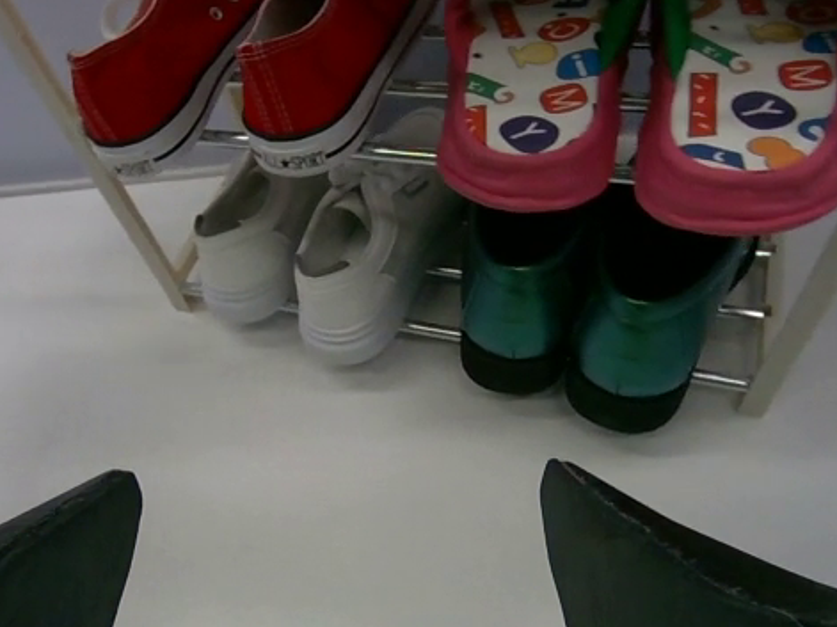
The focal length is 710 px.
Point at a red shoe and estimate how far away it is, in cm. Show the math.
Position in the image: (336, 23)
Endpoints: (258, 19), (384, 85)
Span in the image = √((384 − 258)² + (85 − 19)²) = 142 px
True span ≈ 7.4 cm
Depth = focal length × true span ÷ span in the image = 710 × 7.4 ÷ 142 = 37.0 cm
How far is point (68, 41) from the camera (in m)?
0.611
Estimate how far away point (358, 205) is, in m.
0.495
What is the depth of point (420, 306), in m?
0.556
